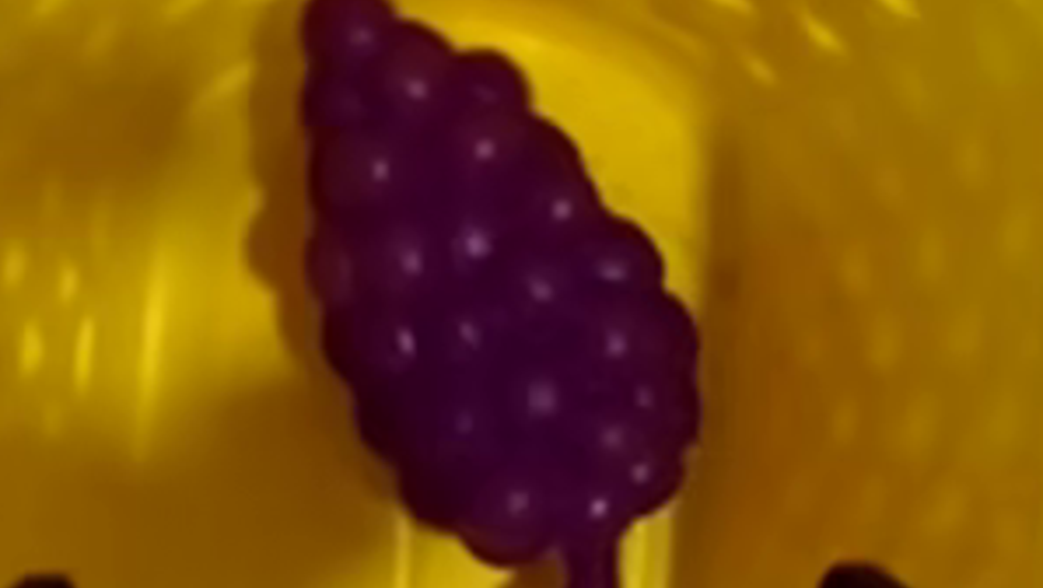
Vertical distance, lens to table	30 centimetres
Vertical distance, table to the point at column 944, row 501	7 centimetres
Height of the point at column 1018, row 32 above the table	10 centimetres
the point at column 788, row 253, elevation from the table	2 centimetres
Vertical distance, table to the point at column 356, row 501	0 centimetres
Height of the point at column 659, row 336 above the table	4 centimetres
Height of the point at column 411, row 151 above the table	4 centimetres
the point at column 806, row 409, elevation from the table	3 centimetres
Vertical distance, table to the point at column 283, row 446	0 centimetres
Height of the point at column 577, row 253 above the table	4 centimetres
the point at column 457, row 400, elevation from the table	4 centimetres
